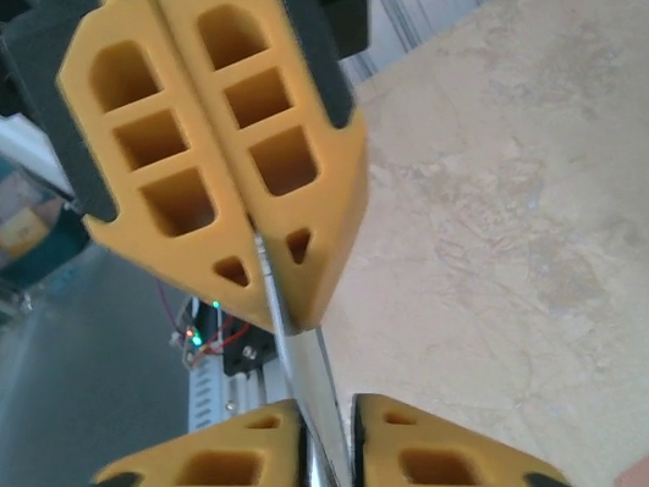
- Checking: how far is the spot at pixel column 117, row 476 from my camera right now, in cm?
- 6.3 centimetres.
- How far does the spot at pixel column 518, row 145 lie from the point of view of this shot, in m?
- 0.445 metres.
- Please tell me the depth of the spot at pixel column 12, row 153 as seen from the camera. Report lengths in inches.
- 14.3 inches.
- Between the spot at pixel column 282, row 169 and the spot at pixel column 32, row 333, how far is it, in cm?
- 81.2 centimetres.
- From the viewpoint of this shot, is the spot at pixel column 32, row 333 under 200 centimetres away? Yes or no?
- Yes.
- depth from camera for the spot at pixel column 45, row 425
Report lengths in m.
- 0.587 metres.
